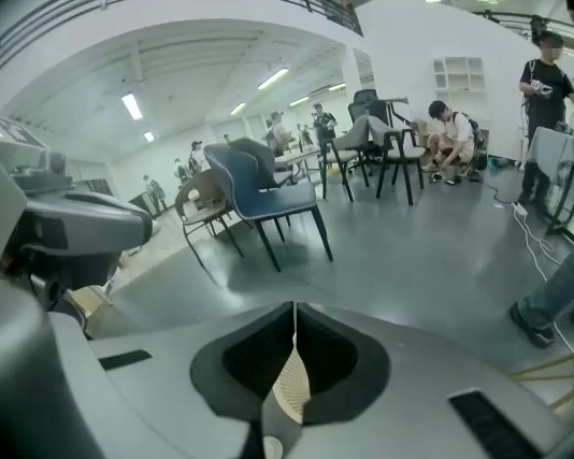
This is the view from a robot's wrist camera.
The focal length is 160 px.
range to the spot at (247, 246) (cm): 145
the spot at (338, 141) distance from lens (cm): 133
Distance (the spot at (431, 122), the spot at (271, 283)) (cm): 402
